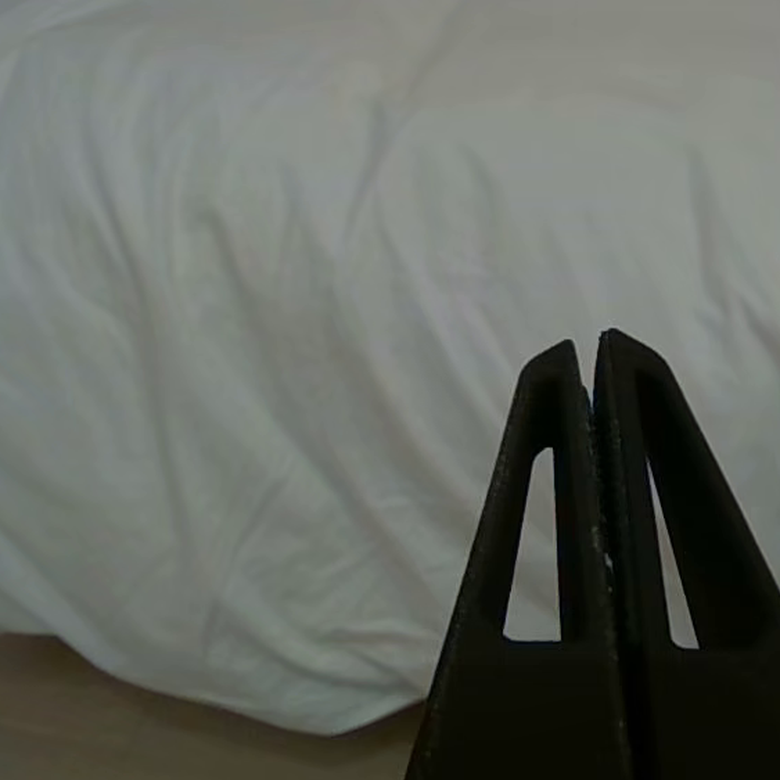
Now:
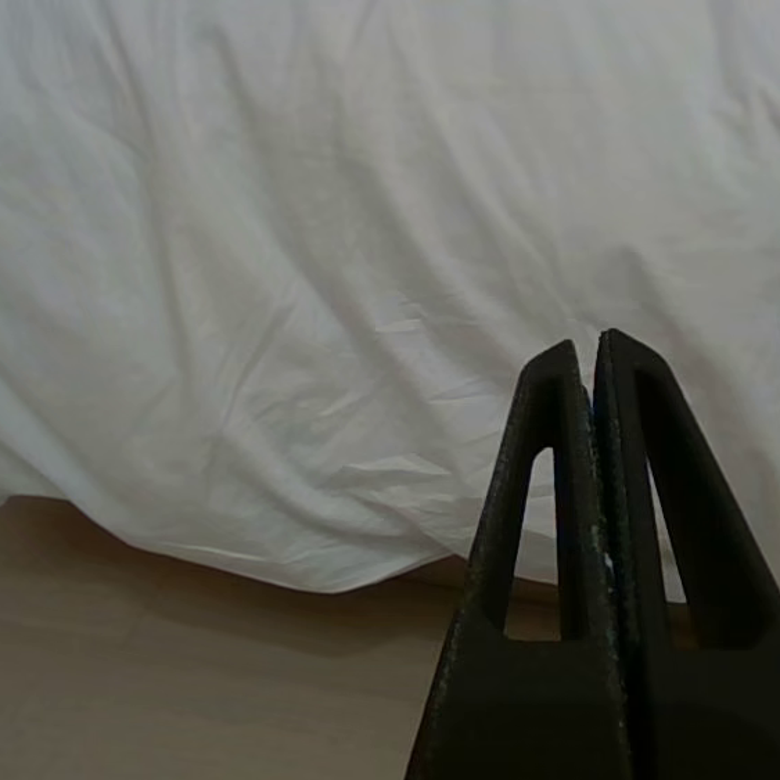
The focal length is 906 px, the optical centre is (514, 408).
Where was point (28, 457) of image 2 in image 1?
[29, 606]
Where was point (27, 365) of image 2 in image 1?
[28, 525]
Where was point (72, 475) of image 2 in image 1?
[73, 624]
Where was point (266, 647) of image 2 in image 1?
[264, 756]
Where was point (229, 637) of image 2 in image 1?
[227, 745]
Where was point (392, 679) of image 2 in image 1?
out of view
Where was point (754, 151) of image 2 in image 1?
[734, 356]
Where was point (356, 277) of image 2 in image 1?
[349, 455]
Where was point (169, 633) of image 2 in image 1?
[168, 741]
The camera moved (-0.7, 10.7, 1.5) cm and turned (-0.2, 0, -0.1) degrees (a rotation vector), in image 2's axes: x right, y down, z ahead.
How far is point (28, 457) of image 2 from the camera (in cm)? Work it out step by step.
Same point in image 1: (29, 606)
Lens distortion: small
With the camera's turn undone = (29, 606) rotated by (0.2, 0, 0.1) degrees = (29, 602)
Shift in y = 602 − 457 = 145 px
Pixels from centre = 602 − 408 = 194 px
Depth = (focal length × move down − pixels from centre × move ahead) ÷ shift = (906 × 10.7 − 194 × 1.5) ÷ 145 = (9694.2 − 291) ÷ 145 = 9403.2 ÷ 145 = 64.8 cm
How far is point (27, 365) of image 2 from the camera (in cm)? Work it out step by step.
Same point in image 1: (28, 525)
Lens distortion: small
With the camera's turn undone = (28, 525) rotated by (0.2, 0, 0.1) degrees = (28, 521)
Shift in y = 521 − 365 = 156 px
Pixels from centre = 521 − 408 = 113 px
Depth = (focal length × move down − pixels from centre × move ahead) ÷ shift = (906 × 10.7 − 113 × 1.5) ÷ 156 = (9694.2 − 169.5) ÷ 156 = 9524.7 ÷ 156 = 61.1 cm
